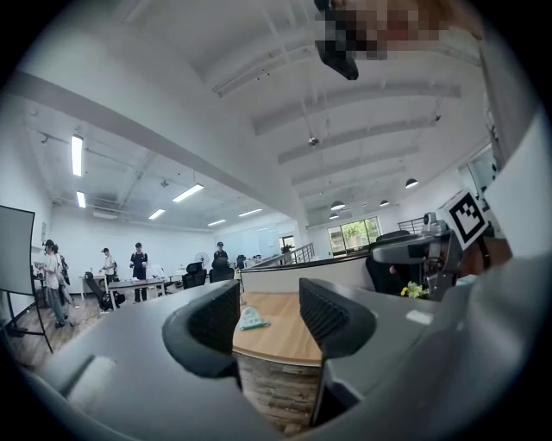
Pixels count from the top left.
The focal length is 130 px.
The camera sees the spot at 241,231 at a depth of 6.40m.
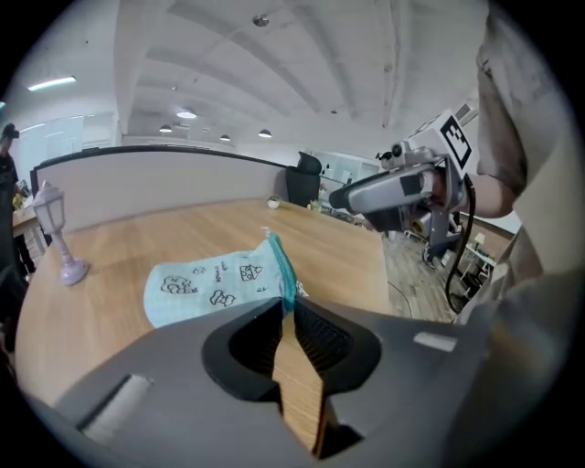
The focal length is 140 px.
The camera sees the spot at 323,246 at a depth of 0.44m.
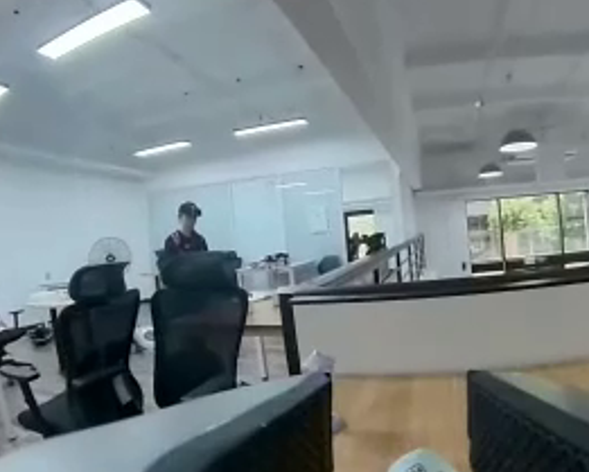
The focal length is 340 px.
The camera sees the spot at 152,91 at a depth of 5.16m.
